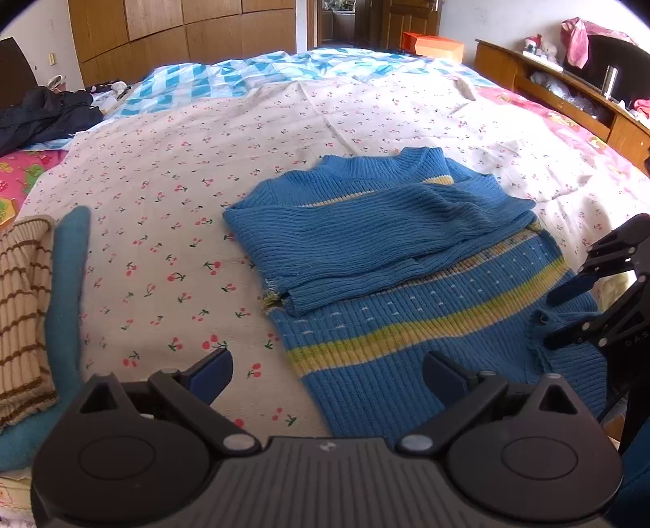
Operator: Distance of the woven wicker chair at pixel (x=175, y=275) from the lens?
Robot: not in this picture
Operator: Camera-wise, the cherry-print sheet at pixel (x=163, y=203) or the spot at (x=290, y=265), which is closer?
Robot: the spot at (x=290, y=265)
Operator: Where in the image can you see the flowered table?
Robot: no flowered table in view
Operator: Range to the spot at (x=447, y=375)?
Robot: 111 millimetres
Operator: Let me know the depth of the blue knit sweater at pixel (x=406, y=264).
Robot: 264 millimetres
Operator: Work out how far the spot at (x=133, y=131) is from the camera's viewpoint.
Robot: 492 millimetres
